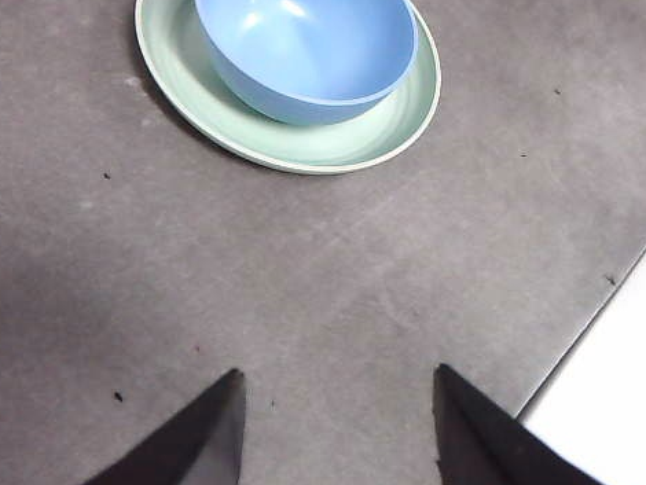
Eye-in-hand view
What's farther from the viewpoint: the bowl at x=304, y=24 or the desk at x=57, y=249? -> bowl
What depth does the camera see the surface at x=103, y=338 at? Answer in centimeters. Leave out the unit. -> 31.1
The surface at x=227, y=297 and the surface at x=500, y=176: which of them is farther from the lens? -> surface at x=500, y=176
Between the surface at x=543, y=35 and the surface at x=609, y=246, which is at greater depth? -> surface at x=543, y=35
